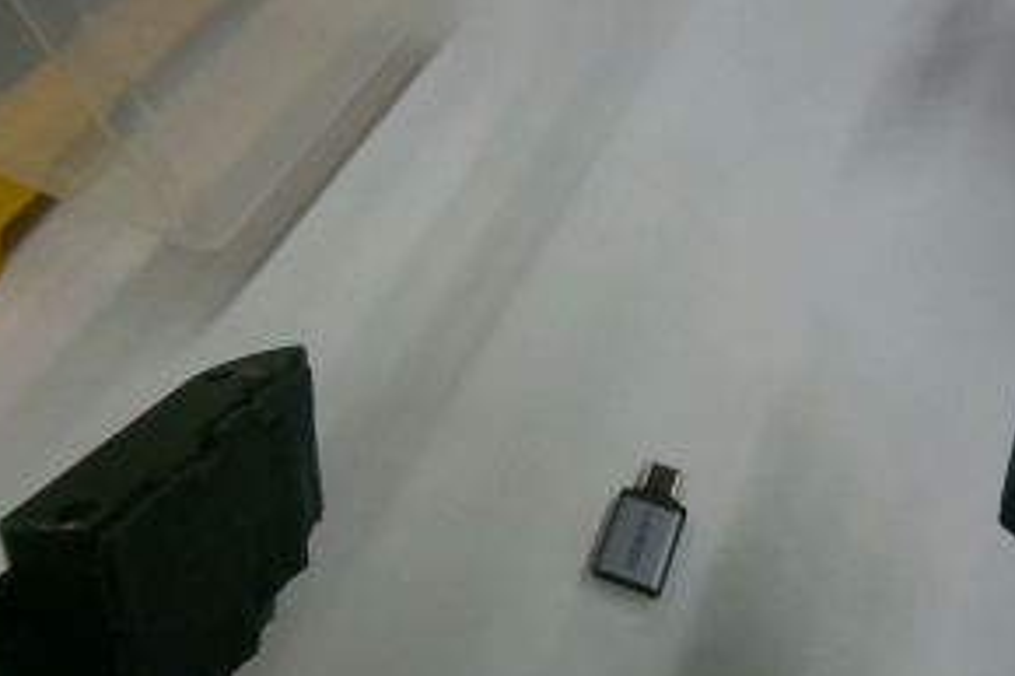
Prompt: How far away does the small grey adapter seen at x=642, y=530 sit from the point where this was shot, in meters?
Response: About 0.152 m

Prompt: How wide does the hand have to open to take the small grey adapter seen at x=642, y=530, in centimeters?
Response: About 1.4 cm

